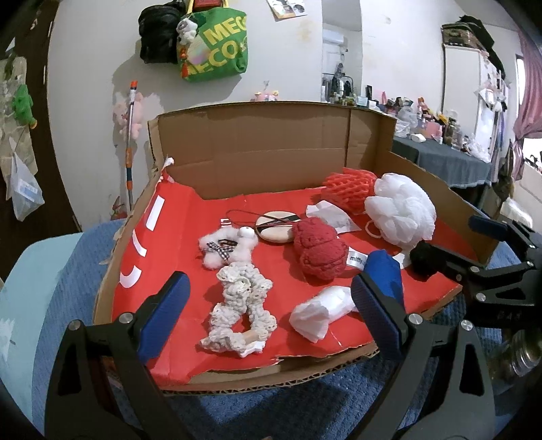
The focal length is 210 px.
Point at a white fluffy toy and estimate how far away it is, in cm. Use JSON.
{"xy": [219, 246], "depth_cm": 19.5}
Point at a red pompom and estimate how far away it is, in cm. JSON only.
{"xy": [322, 251], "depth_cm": 17.0}
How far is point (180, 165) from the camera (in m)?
0.26
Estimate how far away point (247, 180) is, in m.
0.30
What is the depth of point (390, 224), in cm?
20.0
